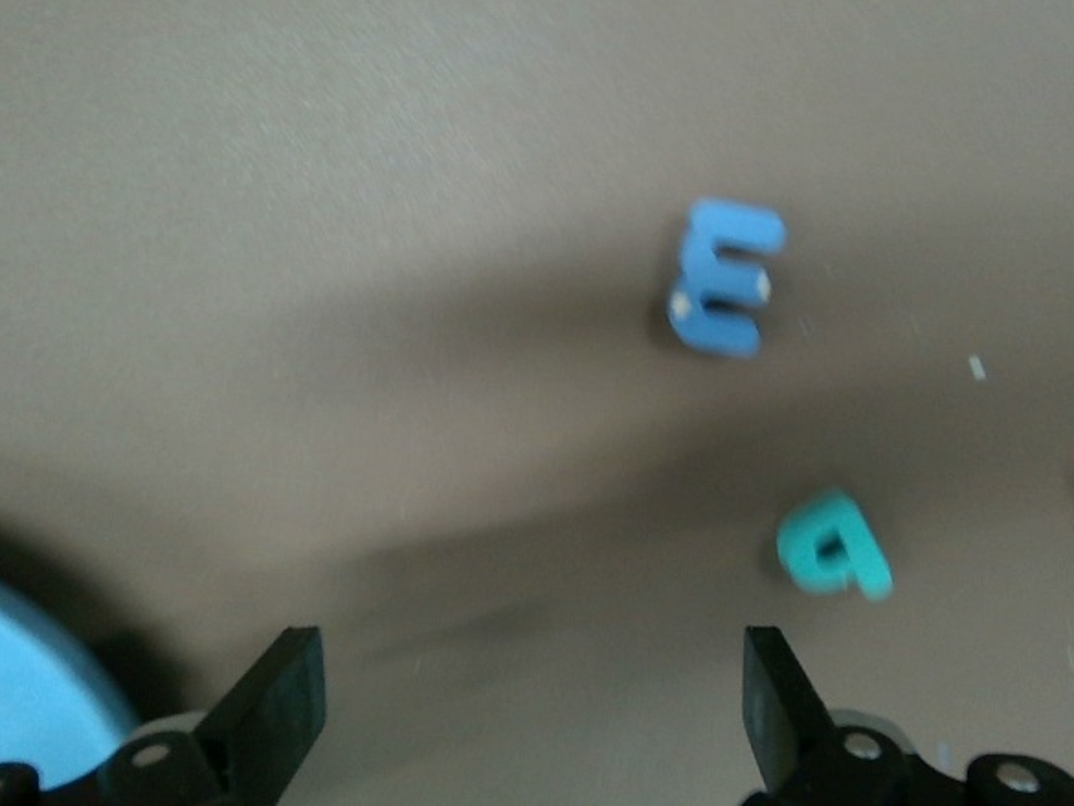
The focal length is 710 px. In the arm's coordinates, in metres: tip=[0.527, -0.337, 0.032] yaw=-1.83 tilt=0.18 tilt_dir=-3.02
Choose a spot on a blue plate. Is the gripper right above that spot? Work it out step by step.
Blue plate: pixel (33, 705)
Spot straight below the gripper: (534, 555)
Offset right in the picture ~ -0.138 m
Offset up in the picture ~ -0.031 m
Picture right, in the arm's axes = (cos(yaw), sin(yaw)) = (cos(-1.83), sin(-1.83)) = (-0.256, -0.967)
Picture up, in the arm's axes = (-sin(yaw), cos(yaw)) = (0.967, -0.256)
Move = offset right * picture right + offset up * picture up = -0.138 * (-0.256, -0.967) + (-0.031) * (0.967, -0.256) = (0.005, 0.141) m
New position = tip + move = (0.527, -0.337) + (0.005, 0.141) = (0.532, -0.196) m
Length of the move = sqrt(0.005**2 + 0.141**2) = 0.141 m
Lined up (within 0.02 m)? 0.141 >= 0.02, so no
